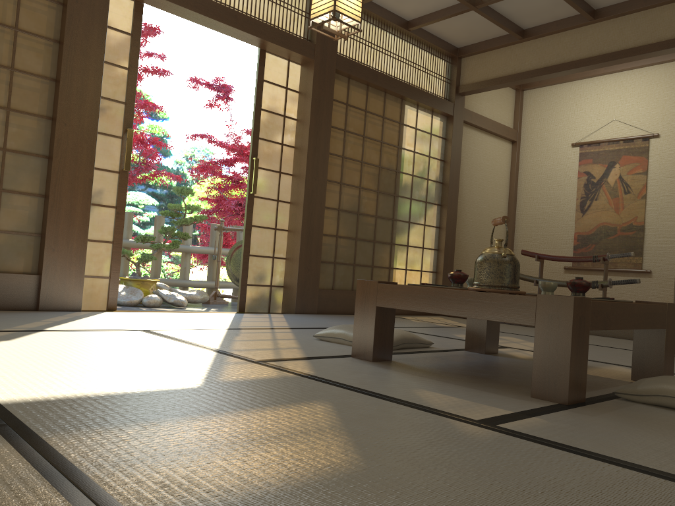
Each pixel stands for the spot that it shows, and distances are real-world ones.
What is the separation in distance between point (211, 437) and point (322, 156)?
4.15m

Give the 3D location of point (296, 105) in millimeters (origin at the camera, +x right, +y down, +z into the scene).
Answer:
(-369, -1327, 5240)

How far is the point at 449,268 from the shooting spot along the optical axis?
21.4ft

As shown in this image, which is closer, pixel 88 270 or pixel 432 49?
pixel 88 270

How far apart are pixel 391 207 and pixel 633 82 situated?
3.14 metres

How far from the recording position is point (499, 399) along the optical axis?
1893mm

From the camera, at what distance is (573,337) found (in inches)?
74.6

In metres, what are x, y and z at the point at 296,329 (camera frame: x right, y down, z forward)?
(-0.26, 0.48, 3.71)

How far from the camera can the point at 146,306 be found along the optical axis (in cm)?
586

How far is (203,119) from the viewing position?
36.8ft

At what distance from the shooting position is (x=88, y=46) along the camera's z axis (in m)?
3.80

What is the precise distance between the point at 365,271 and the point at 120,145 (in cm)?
259

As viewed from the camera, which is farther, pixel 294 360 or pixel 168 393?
pixel 294 360

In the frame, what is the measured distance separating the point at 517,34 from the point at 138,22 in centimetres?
367

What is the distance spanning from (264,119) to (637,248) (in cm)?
422

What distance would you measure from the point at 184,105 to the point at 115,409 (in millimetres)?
10403

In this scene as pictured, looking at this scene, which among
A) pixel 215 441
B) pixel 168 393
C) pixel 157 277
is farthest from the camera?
pixel 157 277

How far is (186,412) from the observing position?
4.70ft

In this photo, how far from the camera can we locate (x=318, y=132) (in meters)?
5.16

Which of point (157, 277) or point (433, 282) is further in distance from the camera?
point (157, 277)

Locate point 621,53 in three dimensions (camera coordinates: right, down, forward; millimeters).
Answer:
(2542, -1792, 5236)

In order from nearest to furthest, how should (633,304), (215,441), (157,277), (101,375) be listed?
(215,441), (101,375), (633,304), (157,277)

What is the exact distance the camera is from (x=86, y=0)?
149 inches
